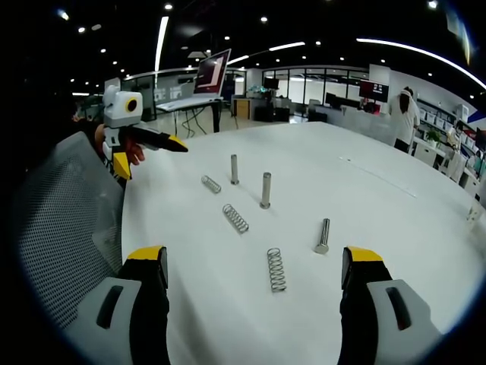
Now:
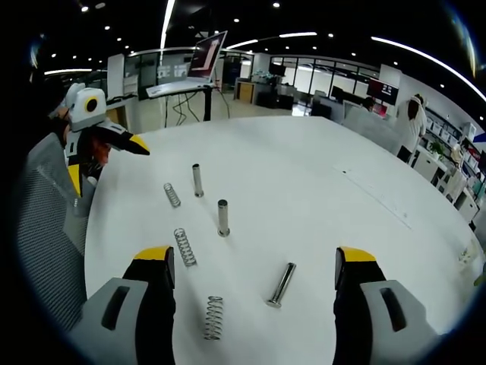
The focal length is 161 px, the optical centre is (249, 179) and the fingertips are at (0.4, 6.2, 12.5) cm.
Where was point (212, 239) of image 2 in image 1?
[257, 211]
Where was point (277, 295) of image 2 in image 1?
[323, 240]
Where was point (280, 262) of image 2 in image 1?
[316, 221]
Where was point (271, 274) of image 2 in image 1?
[311, 230]
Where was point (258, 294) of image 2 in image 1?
[306, 245]
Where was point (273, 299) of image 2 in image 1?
[321, 243]
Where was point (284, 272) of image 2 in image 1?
[323, 225]
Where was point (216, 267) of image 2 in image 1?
[266, 230]
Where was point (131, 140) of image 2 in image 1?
[170, 139]
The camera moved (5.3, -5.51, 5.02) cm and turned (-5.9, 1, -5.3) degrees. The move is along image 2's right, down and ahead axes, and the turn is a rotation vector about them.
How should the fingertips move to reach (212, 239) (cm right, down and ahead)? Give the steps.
In image 1: (257, 211)
Lens distortion: too large to triangulate
Depth by eye ~ 20.0 cm
Right of the camera ~ -5.0 cm
Down from the camera ~ 8.0 cm
Offset = (right, down, depth) - fingertips = (-5.0, 8.0, 20.0) - (0.4, 6.2, 12.5) = (-5.4, 1.8, 7.5) cm
Between the fingers? no
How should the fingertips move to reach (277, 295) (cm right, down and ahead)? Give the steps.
In image 1: (323, 240)
Lens distortion: too large to triangulate
Depth by eye ~ 13.9 cm
Right of the camera ~ 3.0 cm
Down from the camera ~ 12.4 cm
Offset = (right, down, depth) - fingertips = (3.0, 12.4, 13.9) - (0.4, 6.2, 12.5) = (2.6, 6.2, 1.4) cm
Between the fingers? no
